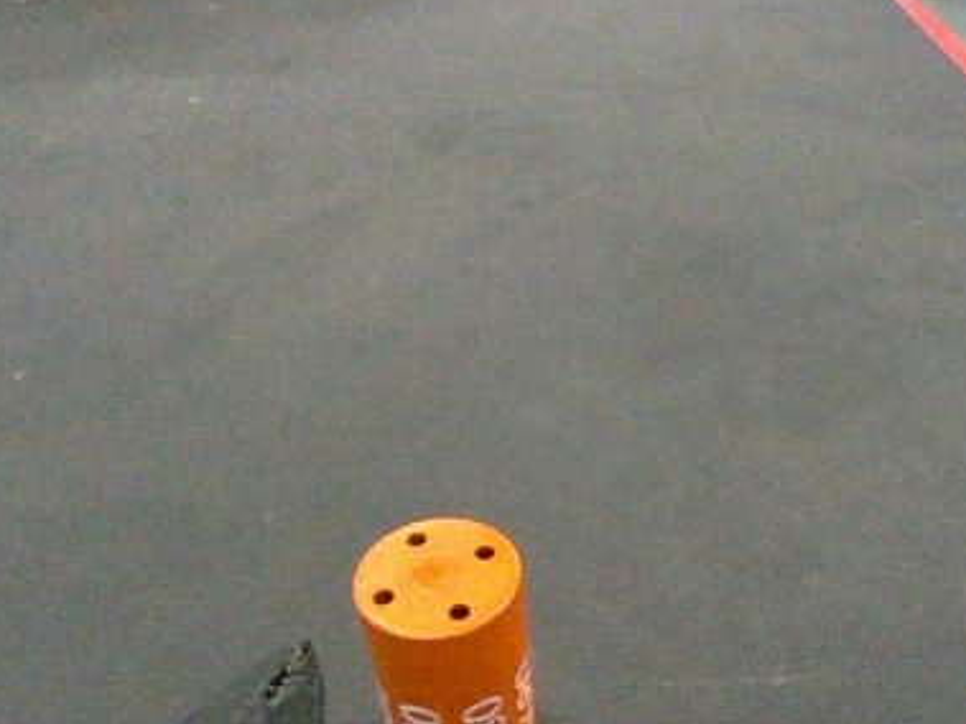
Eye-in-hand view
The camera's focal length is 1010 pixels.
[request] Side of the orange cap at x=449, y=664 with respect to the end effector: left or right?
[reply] left
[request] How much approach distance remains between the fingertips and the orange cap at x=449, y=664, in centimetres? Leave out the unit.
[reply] 12.2
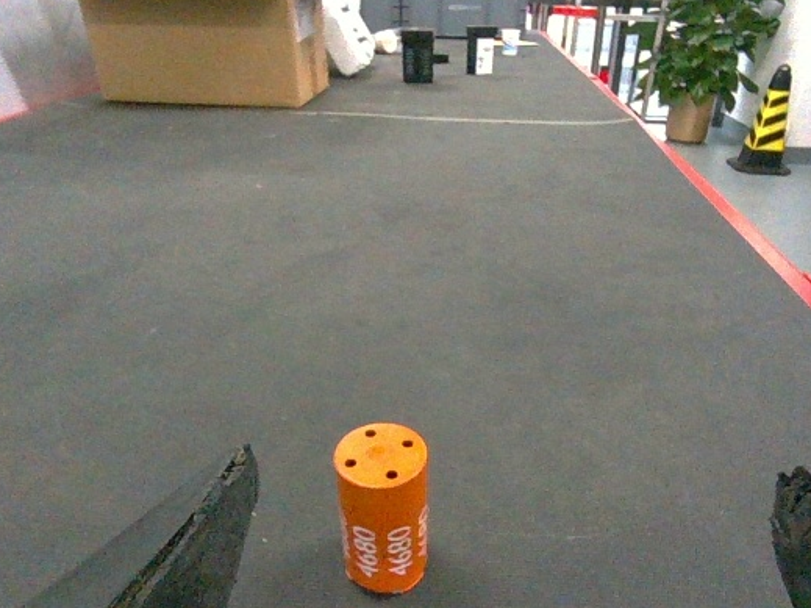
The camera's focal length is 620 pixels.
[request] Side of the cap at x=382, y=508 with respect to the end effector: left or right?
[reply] left
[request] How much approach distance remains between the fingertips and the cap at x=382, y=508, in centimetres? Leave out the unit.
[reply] 13.0
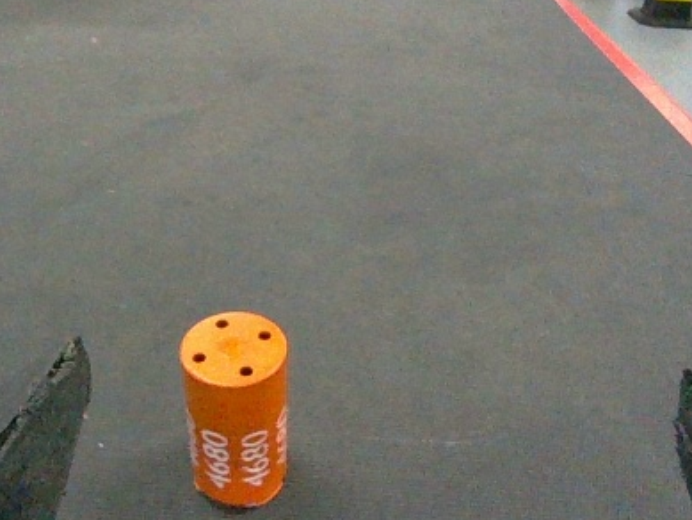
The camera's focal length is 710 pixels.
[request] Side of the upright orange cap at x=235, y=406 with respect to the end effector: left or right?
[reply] left
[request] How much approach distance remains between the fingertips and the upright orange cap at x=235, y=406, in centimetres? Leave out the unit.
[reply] 13.0
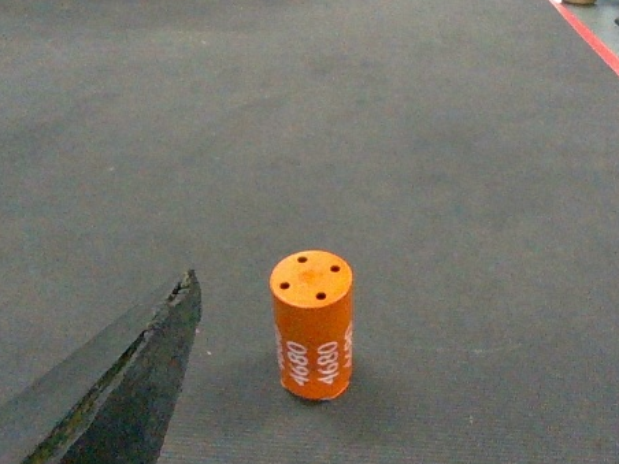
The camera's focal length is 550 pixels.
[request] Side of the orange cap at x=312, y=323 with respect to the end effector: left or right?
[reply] left
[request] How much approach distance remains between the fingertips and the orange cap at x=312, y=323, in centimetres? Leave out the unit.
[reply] 13.0
